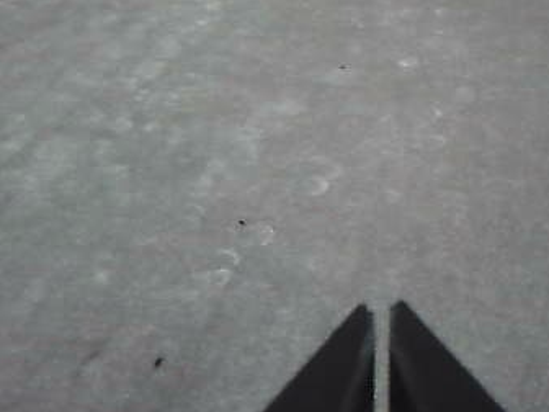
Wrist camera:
From this vantage point, how far off is pixel (x=46, y=409) in millimetres? Leave out the unit.
267
Is pixel (x=461, y=308) nearer than 200 millimetres to the camera or not?
nope
Could you estimate how far pixel (x=361, y=149) is from the camera in millimetres? Leave out the unit.
378
Please determine whether pixel (x=244, y=342) is closer to the camera than pixel (x=417, y=393).
nope
In this picture, how far from the camera is pixel (x=363, y=164) in millimetres? Leave out the unit.
369
Measure pixel (x=437, y=301) to pixel (x=244, y=342), straight line. (in millimetres) Leave out the unit.
76
From the viewpoint of this shot, is pixel (x=437, y=301) under 100 millimetres away?
nope
